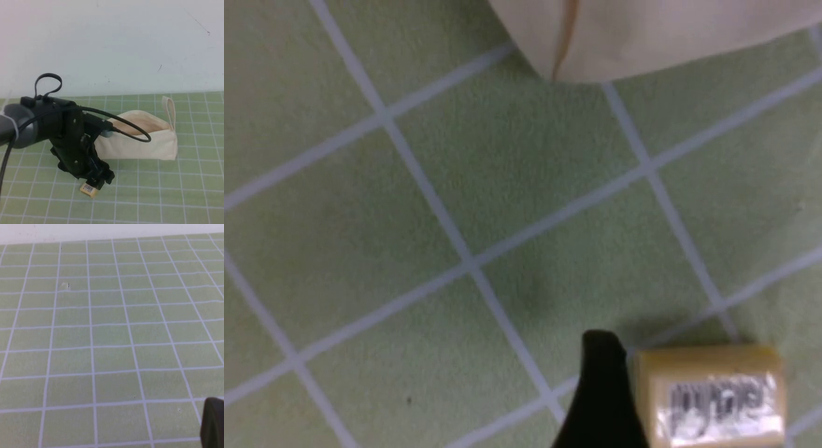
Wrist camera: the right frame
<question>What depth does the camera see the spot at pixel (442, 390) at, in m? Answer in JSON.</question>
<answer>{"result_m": 0.147}</answer>
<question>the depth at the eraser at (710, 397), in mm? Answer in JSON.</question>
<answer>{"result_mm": 139}</answer>
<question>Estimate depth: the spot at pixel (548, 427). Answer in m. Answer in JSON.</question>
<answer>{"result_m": 0.152}</answer>
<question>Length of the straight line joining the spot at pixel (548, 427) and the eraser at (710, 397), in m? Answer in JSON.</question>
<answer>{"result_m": 0.043}</answer>
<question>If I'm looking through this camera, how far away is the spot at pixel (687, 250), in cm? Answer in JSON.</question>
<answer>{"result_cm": 14.7}</answer>
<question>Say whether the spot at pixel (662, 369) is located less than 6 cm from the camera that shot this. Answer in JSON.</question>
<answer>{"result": false}</answer>
